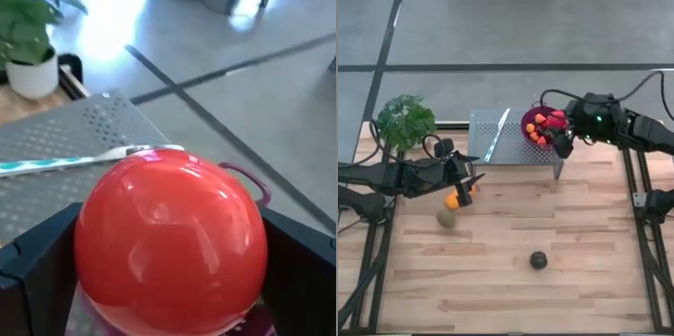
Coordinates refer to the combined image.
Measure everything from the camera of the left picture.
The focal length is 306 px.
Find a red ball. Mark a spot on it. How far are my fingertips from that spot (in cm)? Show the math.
Where the fingertips would meet: pixel (169, 218), depth ≈ 10.9 cm
Red ball: pixel (168, 228), depth ≈ 7.0 cm
Forward = object depth - fingertip depth = 7.0 - 10.9 = -3.9 cm
Right of the fingertips ≈ -0.4 cm
Down from the fingertips ≈ -0.4 cm
Straight-line distance = √(forward² + right² + down²) = √((-3.9)² + (-0.4)² + (-0.4)²) = 3.9 cm
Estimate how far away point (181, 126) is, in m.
1.885
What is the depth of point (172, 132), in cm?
183.8
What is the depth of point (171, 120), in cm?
190.7
